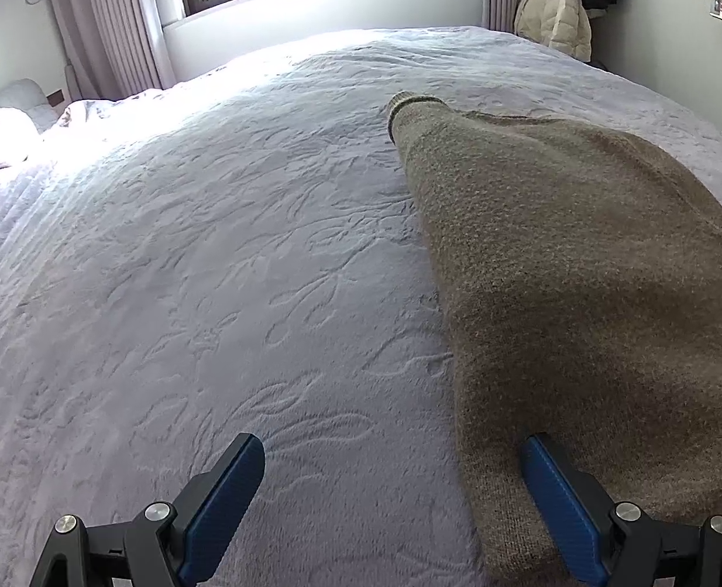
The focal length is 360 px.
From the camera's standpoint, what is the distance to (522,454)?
96 mm

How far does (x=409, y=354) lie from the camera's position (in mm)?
146

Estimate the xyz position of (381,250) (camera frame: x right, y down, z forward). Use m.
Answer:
(0.011, -0.024, 0.196)

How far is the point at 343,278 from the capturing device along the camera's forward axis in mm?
186

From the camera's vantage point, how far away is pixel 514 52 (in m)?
0.619

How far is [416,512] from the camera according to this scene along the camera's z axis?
0.328ft

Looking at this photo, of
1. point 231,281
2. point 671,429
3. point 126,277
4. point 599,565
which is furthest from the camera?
point 126,277

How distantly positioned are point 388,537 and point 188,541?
2.55 inches

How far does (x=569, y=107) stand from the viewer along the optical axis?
330 millimetres

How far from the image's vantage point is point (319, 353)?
0.155 meters

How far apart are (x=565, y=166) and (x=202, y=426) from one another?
21.7cm

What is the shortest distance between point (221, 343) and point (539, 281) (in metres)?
0.146

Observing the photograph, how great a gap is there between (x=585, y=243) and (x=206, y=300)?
0.195 m

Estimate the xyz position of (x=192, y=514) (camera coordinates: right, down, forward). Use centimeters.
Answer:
(-4.1, 5.0, 6.6)

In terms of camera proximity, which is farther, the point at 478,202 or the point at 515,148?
the point at 515,148

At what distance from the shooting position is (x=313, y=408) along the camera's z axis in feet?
0.447

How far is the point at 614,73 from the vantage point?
1167 millimetres

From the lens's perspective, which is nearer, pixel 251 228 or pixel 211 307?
pixel 211 307

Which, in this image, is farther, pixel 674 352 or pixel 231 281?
pixel 231 281

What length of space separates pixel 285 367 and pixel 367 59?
68.0 cm

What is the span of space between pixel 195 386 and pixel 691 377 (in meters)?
0.207

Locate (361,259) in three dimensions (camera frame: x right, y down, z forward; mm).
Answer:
(0, -18, 194)

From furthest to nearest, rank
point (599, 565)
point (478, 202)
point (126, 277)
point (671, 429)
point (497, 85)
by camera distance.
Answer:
point (497, 85)
point (126, 277)
point (478, 202)
point (671, 429)
point (599, 565)
